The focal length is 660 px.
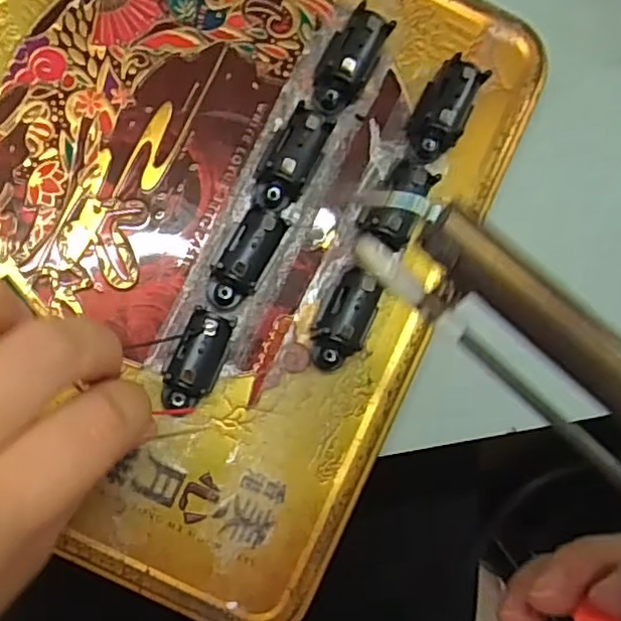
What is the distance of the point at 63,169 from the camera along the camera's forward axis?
215 millimetres

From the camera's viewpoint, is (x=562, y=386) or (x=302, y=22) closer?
(x=562, y=386)

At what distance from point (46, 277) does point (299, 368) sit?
90 millimetres

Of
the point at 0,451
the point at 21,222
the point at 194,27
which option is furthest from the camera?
the point at 194,27

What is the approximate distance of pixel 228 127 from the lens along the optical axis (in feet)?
0.755

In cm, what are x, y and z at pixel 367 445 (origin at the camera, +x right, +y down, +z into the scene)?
(1.8, 4.6, 23.0)

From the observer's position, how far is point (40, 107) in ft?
0.706

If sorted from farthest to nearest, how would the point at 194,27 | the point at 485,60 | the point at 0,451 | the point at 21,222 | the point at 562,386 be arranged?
the point at 485,60 → the point at 194,27 → the point at 21,222 → the point at 562,386 → the point at 0,451

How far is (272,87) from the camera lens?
236 mm

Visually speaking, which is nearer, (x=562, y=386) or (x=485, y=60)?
(x=562, y=386)

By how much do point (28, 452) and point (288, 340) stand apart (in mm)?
110

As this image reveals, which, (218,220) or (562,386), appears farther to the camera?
(218,220)

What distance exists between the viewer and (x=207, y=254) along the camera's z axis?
0.222m

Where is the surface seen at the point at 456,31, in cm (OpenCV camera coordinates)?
(4.9, -9.8, 25.6)

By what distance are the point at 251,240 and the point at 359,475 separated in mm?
88

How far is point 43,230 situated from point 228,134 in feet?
0.234

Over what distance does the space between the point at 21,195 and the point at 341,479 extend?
5.67 inches

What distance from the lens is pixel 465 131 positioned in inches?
9.87

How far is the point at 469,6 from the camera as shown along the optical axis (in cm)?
25.6

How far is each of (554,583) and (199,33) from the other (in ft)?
0.665

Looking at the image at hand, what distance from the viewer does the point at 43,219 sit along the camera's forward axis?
210 millimetres

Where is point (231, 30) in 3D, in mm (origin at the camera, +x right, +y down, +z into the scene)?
(-29, -96, 235)

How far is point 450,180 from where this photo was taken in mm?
247
